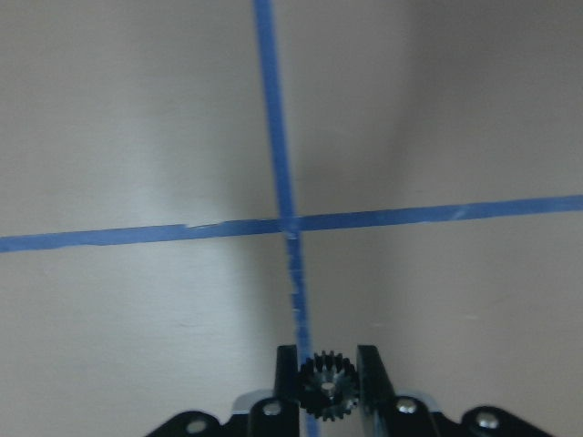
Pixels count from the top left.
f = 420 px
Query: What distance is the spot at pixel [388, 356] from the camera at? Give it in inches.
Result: 11.4
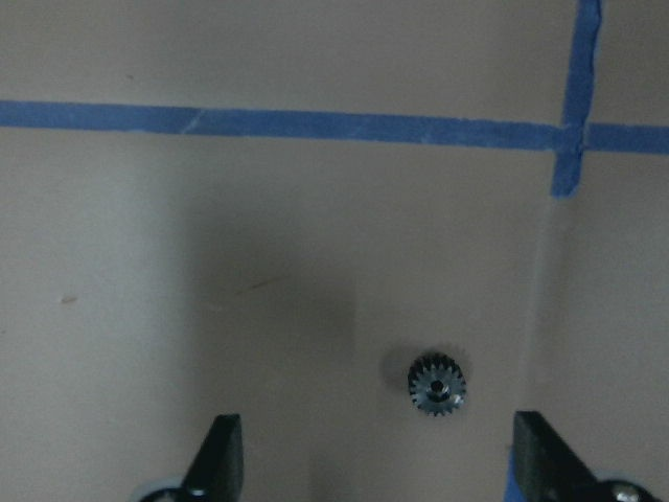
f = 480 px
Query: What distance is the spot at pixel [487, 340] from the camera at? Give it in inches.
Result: 7.6
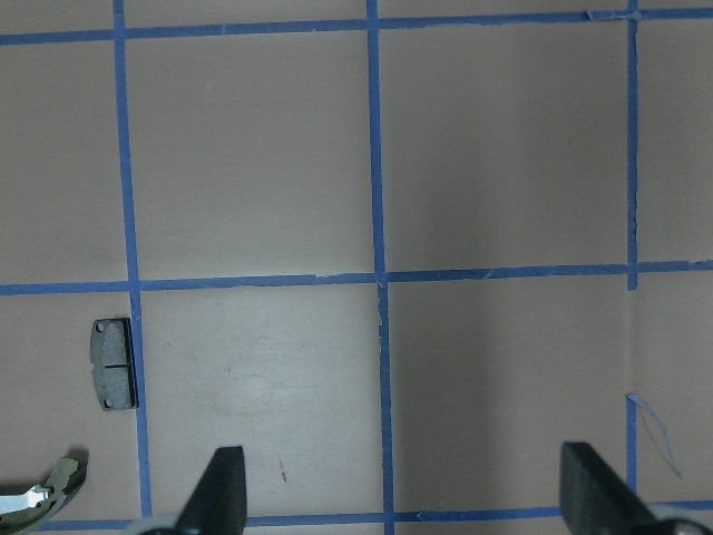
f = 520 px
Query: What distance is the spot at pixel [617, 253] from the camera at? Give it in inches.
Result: 19.6
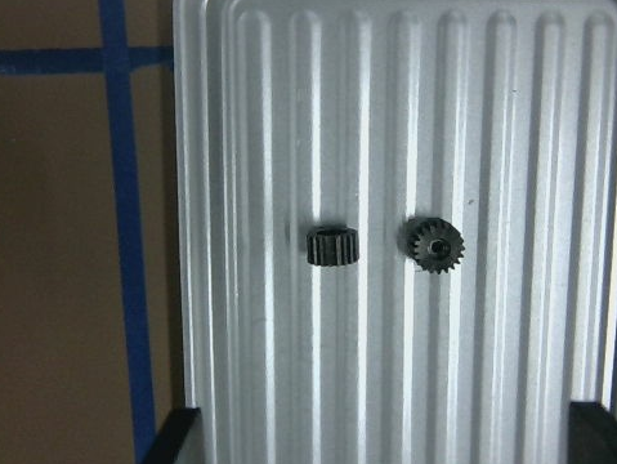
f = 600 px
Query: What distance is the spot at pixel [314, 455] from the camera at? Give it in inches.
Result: 10.7
